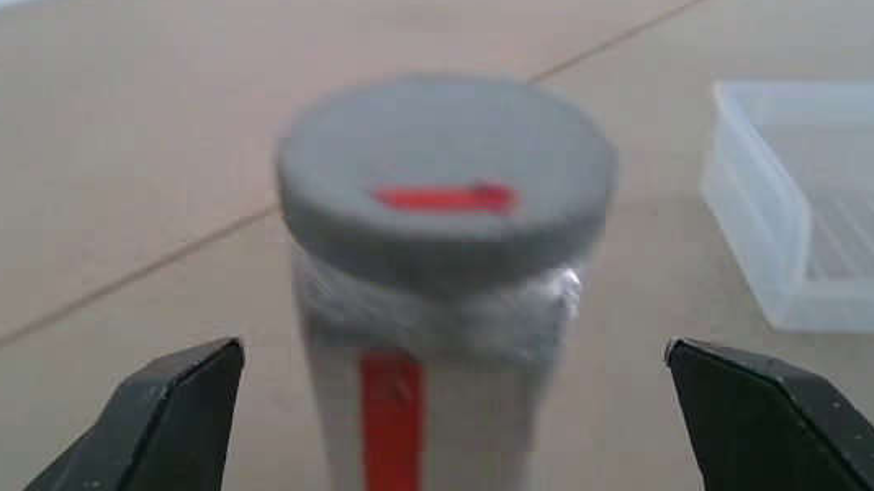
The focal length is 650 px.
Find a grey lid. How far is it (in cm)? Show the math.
Position in the image: (416, 133)
Endpoints: (280, 184), (612, 184)
Span in the image = 612 - 280 = 332 px
Real span ≈ 4.3 cm
Depth = focal length × real span / span in the image = 650 × 4.3 / 332 = 8.4 cm
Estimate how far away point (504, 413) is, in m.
0.100
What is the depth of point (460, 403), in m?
0.095
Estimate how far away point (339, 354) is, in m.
0.092
